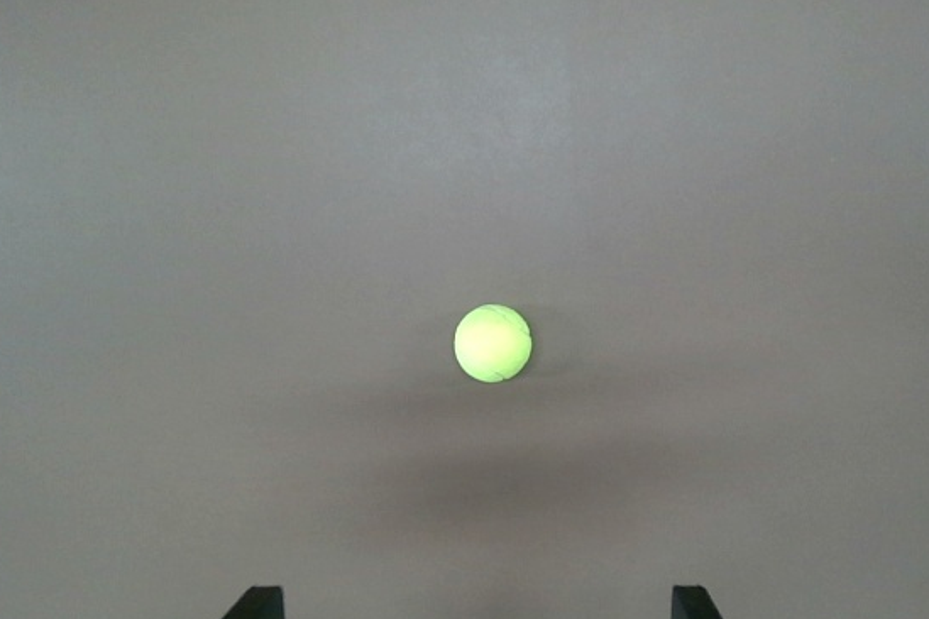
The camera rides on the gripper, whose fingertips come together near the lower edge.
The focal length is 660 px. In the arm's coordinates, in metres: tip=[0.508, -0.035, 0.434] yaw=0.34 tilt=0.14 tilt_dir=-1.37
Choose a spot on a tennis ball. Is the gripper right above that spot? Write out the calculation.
Tennis ball: pixel (491, 345)
Where the gripper would land: (518, 316)
Offset right in the image ≈ -0.021 m
Offset up in the image ≈ -0.021 m
Image right, in the arm's axes = (cos(yaw), sin(yaw)) = (cos(0.34), sin(0.34)) = (0.943, 0.333)
Image up, in the arm's axes = (-sin(yaw), cos(yaw)) = (-0.333, 0.943)
Move = offset right * image right + offset up * image up = -0.021 * (0.943, 0.333) + (-0.021) * (-0.333, 0.943) = (-0.013, -0.027) m
Goal = tip + move = (0.508, -0.035) + (-0.013, -0.027) = (0.495, -0.062) m
Distance to move = sqrt((-0.013)^2 + (-0.027)^2) = 0.030 m
Lined up (within 0.02 m)? 0.030 >= 0.02, so no
